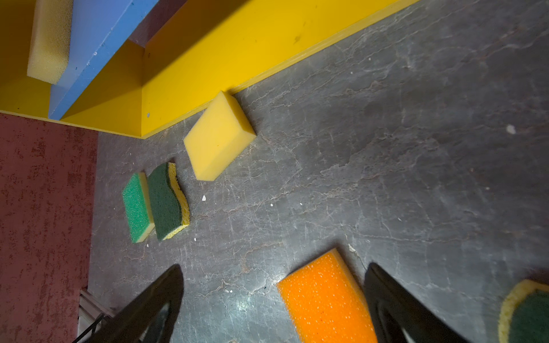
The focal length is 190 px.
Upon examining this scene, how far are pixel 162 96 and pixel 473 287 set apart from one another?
47.1 centimetres

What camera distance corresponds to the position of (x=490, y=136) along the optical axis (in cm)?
13.7

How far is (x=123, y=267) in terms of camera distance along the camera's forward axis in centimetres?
43.7

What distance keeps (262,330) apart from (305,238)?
0.387 ft

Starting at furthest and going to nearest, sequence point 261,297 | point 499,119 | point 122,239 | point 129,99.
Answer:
point 122,239, point 129,99, point 261,297, point 499,119

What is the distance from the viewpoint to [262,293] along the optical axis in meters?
0.228

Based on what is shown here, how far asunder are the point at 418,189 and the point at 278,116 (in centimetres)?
15.6

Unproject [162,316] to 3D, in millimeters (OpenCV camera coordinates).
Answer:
(-46, 59, 82)

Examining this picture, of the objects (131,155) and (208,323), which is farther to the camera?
(131,155)

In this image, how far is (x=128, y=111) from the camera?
1.298 ft

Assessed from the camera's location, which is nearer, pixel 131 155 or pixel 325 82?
pixel 325 82

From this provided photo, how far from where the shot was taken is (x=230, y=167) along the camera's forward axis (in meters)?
0.273

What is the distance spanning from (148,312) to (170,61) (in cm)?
40.0

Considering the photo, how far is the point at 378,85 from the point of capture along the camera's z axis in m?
0.179

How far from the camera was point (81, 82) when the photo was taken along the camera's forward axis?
0.228 meters

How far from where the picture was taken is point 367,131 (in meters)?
0.181

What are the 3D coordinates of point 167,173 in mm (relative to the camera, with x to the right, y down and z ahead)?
(-177, 8, 332)
